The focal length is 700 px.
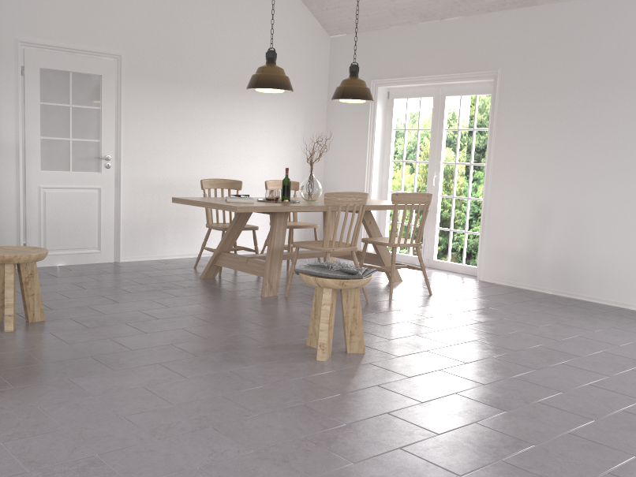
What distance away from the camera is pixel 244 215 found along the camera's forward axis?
640 cm

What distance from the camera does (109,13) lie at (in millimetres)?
6798

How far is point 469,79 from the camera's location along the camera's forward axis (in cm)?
721

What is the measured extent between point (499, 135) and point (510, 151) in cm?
21

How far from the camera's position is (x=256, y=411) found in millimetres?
3121

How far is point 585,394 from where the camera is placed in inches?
142

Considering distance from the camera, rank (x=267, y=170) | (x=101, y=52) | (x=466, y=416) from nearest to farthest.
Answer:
1. (x=466, y=416)
2. (x=101, y=52)
3. (x=267, y=170)

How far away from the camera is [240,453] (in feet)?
8.72

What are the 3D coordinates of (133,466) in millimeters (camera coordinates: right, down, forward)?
(-669, 828, 2500)

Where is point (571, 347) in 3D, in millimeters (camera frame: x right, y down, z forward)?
(1655, 712, 4585)

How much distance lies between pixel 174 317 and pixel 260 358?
1.12 metres

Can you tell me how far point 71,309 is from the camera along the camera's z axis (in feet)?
16.2

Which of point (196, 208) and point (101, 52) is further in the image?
point (196, 208)

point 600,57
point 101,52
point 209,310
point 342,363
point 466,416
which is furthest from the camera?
point 101,52

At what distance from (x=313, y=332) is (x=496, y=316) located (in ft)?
6.05

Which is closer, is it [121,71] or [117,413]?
[117,413]

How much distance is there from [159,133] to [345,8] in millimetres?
2589

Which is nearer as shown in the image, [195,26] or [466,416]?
[466,416]

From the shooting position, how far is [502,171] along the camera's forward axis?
22.7 ft

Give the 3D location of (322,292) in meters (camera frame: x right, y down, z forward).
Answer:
(0.03, 0.33, 4.17)

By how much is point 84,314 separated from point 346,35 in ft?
16.8

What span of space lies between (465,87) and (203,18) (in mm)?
2862

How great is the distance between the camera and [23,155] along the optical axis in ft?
21.1
